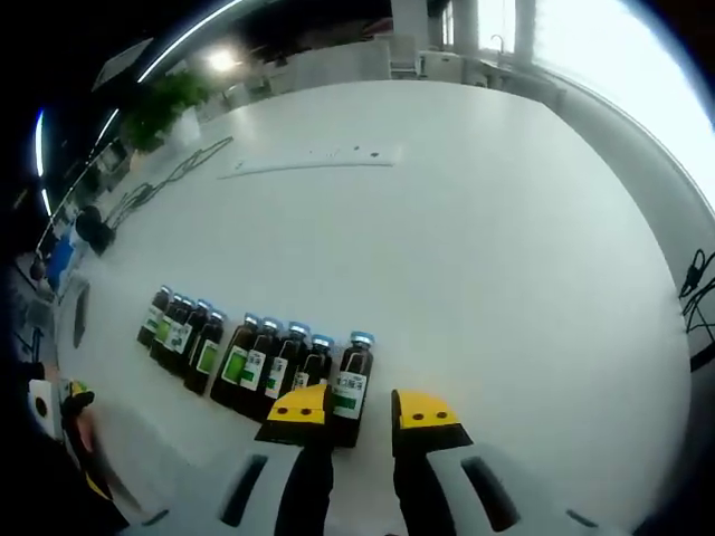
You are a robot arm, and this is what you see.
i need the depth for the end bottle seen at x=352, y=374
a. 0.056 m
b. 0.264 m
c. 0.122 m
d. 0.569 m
c
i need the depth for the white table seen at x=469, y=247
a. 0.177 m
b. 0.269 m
a
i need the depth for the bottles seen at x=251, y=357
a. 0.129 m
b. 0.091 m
a
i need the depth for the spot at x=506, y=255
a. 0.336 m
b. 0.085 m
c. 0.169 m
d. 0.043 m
c
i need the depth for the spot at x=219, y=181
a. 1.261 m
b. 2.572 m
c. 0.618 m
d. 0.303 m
d
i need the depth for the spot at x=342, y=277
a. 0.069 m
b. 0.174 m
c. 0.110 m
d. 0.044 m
b
